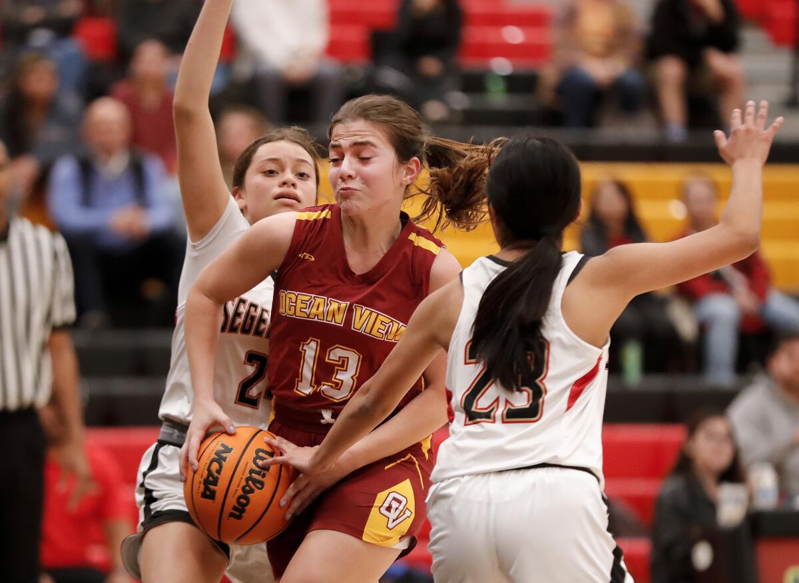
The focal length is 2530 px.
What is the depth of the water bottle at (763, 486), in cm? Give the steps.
Endpoints: (762, 463), (765, 509)
Real size ≈ 25.4 cm
Apparent size = √((765 − 762)² + (509 − 463)²) = 46 px
Depth = focal length × real size ÷ apparent size = 2530 × 25.4 ÷ 46 = 1397.0 cm
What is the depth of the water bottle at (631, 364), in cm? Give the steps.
Endpoints: (631, 338), (631, 385)
Real size ≈ 31.9 cm
Apparent size = 385 − 338 = 47 px
Depth = focal length × real size ÷ apparent size = 2530 × 31.9 ÷ 47 = 1717.2 cm
